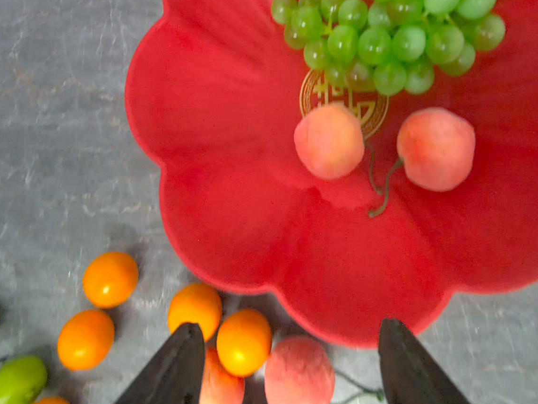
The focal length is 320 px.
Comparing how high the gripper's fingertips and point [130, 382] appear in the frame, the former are higher.
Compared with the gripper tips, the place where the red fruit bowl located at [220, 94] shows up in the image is higher.
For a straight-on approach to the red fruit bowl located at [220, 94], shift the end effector 5.0 cm left and 2.5 cm up.
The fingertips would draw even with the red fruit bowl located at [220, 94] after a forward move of 15.1 cm.
